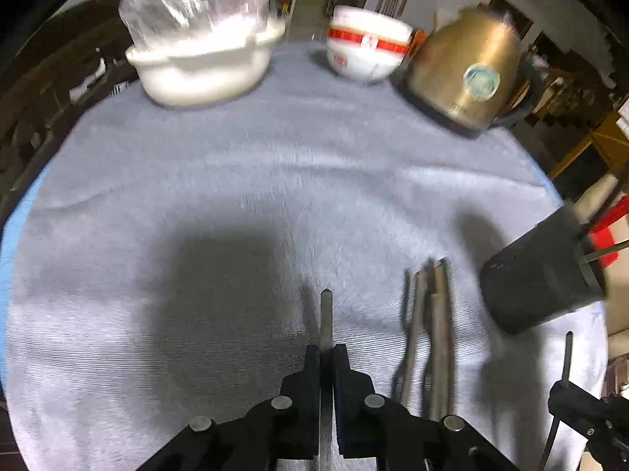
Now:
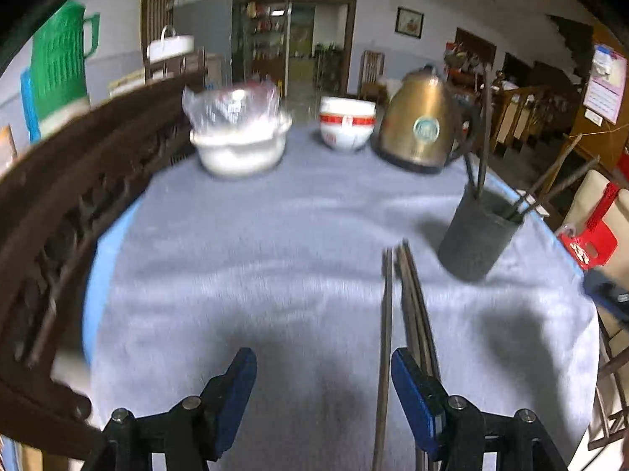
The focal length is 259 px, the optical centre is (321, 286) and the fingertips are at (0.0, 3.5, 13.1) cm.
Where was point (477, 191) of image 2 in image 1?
[584, 233]
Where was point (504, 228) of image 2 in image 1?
[589, 289]
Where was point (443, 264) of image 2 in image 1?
[485, 299]
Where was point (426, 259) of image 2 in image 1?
[465, 293]
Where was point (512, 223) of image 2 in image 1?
[600, 290]
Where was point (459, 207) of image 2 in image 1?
[539, 230]
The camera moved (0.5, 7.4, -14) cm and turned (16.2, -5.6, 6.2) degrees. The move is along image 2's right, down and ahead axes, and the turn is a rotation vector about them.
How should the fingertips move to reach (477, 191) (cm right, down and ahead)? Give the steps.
In image 1: (584, 233)
Lens distortion: too large to triangulate
Estimated depth ≈ 21.6 cm
Right of the camera ≈ 15.9 cm
Down from the camera ≈ -9.7 cm
From the fingertips = (right, down, depth) - fingertips = (15.9, -9.7, 21.6) - (0.0, 3.5, 13.1) = (15.9, -13.2, 8.5) cm
If I closed now, would that point be between the fingertips? no
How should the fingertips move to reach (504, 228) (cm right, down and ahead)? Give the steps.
In image 1: (589, 289)
Lens distortion: too large to triangulate
Estimated depth ≈ 21.5 cm
Right of the camera ≈ 19.1 cm
Down from the camera ≈ -6.1 cm
From the fingertips = (right, down, depth) - fingertips = (19.1, -6.1, 21.5) - (0.0, 3.5, 13.1) = (19.1, -9.6, 8.4) cm
If I closed now, would that point be between the fingertips? no
